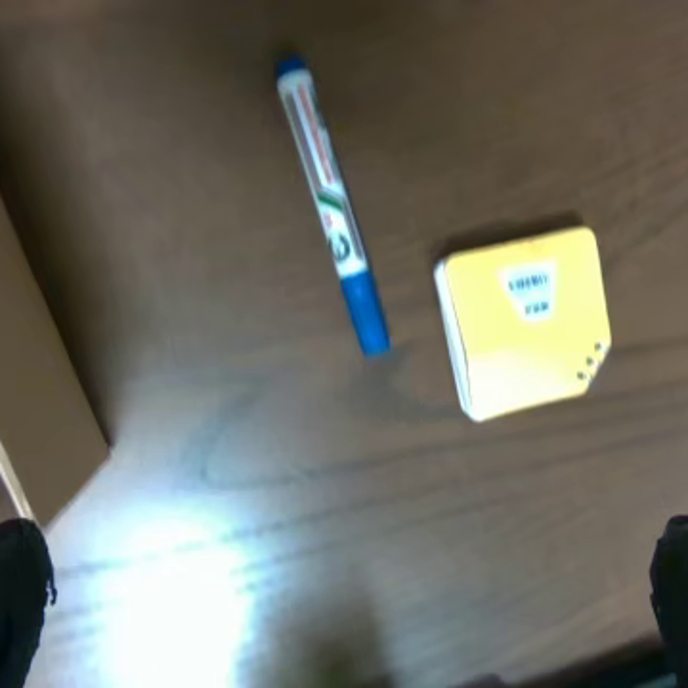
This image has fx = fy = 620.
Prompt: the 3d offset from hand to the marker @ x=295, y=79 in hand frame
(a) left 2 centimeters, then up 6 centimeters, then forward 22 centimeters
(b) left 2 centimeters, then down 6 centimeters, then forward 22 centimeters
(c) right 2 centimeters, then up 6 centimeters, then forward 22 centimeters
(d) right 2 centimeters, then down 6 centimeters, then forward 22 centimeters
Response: a

